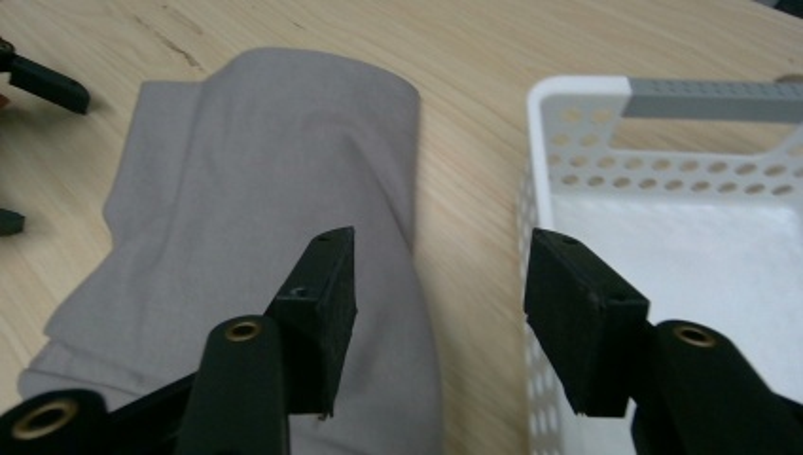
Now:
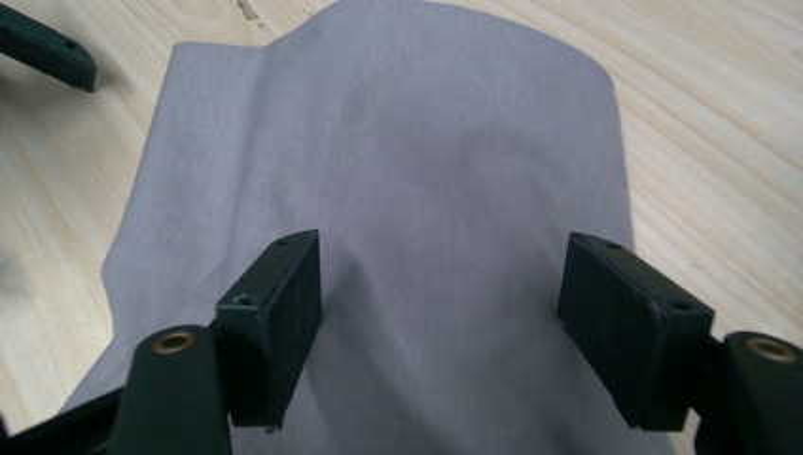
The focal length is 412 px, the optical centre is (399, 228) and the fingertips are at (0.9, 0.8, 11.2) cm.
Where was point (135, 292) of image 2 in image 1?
[125, 218]
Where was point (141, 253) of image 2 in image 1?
[127, 198]
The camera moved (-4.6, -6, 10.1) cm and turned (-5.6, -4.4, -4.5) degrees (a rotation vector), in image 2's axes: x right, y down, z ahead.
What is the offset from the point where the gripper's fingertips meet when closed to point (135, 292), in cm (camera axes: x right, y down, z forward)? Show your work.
In image 1: (125, 218)
Lens distortion: small
Corrected for the turn = (125, 218) rotated by (5.6, 4.4, 4.5) degrees = (169, 159)
Shift in y = 159 − 292 = -133 px
Pixels from centre = 159 − 228 = -69 px
Depth = (focal length × move down − pixels from centre × move ahead) ÷ shift = (412 × (-6) − (-69) × 10.1) ÷ (-133) = (-2472 − (-696.9)) ÷ (-133) = -1775.1 ÷ (-133) = 13.3 cm
Right of the camera = (x − centre x) × depth ÷ focal length = (135 − 399) × 13.3 ÷ 412 = -8.5 cm
Down from the camera = (y − centre y) × depth ÷ focal length = (292 − 228) × 13.3 ÷ 412 = 2.1 cm
From the fingertips = (right, down, depth) − fingertips = (-8.5, 2.1, 13.3) − (0.9, 0.8, 11.2) = (-9.4, 1.3, 2.1) cm
Between the fingers? no
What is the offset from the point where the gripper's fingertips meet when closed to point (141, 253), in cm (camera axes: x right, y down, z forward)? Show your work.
In image 1: (127, 198)
Lens distortion: small
Corrected for the turn = (127, 198) rotated by (5.6, 4.4, 4.5) degrees = (171, 140)
Shift in y = 140 − 253 = -113 px
Pixels from centre = 140 − 228 = -88 px
Depth = (focal length × move down − pixels from centre × move ahead) ÷ shift = (412 × (-6) − (-88) × 10.1) ÷ (-113) = (-2472 − (-888.8)) ÷ (-113) = -1583.2 ÷ (-113) = 14.0 cm
Right of the camera = (x − centre x) × depth ÷ focal length = (141 − 399) × 14.0 ÷ 412 = -8.8 cm
Down from the camera = (y − centre y) × depth ÷ focal length = (253 − 228) × 14.0 ÷ 412 = 0.8 cm
From the fingertips = (right, down, depth) − fingertips = (-8.8, 0.8, 14.0) − (0.9, 0.8, 11.2) = (-9.7, 0.0, 2.8) cm
Between the fingers? no
